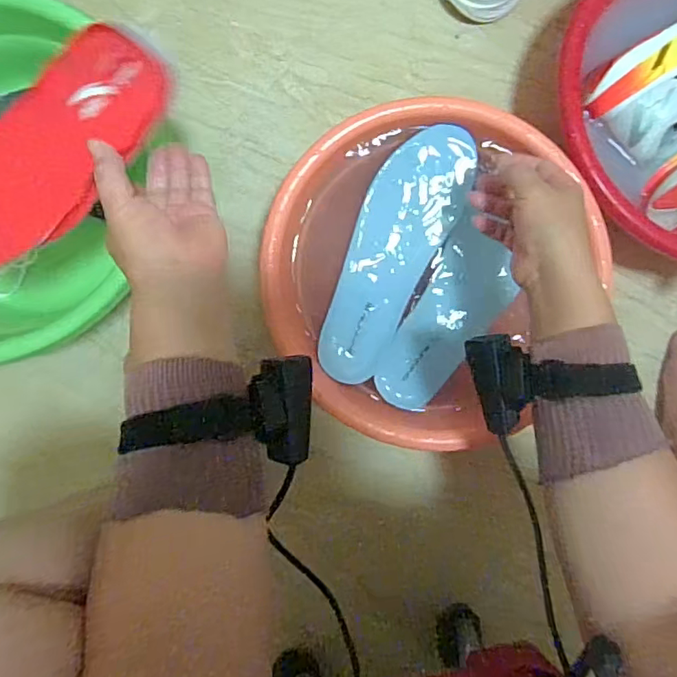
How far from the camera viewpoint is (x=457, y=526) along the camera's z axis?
2.113 ft

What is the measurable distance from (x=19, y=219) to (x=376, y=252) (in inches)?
12.30

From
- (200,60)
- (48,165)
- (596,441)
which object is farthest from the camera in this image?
(200,60)

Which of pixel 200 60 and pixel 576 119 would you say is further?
pixel 200 60

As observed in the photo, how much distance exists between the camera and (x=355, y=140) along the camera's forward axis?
522 mm

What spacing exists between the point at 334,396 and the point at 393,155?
25.5cm

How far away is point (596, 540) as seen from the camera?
1.094ft

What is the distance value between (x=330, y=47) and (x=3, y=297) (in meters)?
0.485

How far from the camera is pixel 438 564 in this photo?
0.647m

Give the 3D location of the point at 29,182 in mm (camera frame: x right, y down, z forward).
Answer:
(-243, -127, 434)

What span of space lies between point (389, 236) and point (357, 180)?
0.223 ft

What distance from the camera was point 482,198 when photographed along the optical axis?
46.1 centimetres

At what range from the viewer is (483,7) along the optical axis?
0.565 meters

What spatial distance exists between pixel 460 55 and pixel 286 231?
33.3cm

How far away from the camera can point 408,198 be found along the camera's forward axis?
21.26 inches

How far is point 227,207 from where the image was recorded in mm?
648

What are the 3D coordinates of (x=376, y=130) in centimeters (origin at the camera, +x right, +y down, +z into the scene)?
(3.9, -21.6, 51.9)

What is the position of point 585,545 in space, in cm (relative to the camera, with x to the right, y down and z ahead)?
(15.4, 12.4, 33.6)

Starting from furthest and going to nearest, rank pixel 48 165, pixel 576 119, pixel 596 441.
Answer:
pixel 576 119, pixel 48 165, pixel 596 441

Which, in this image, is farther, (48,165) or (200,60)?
(200,60)

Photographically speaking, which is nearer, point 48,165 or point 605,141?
point 48,165

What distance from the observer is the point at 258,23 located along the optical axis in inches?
24.43

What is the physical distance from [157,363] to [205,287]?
5.8cm
